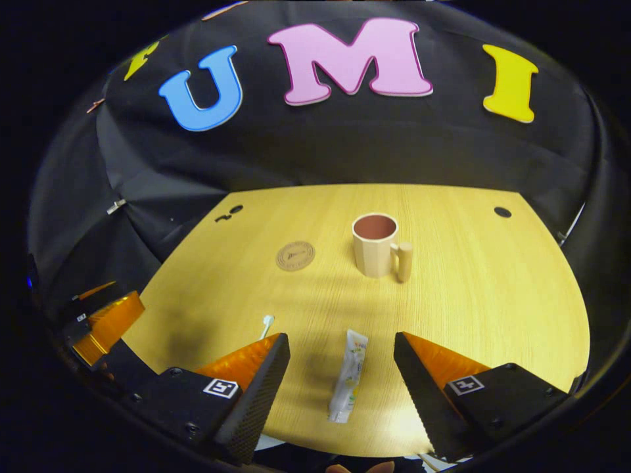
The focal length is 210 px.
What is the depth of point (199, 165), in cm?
62.8
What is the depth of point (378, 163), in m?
0.56
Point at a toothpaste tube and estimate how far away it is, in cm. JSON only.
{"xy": [355, 347], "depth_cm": 27.9}
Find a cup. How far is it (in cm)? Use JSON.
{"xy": [373, 225], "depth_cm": 37.1}
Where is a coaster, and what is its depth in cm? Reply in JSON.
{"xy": [294, 257], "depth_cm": 45.4}
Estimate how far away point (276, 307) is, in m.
0.36
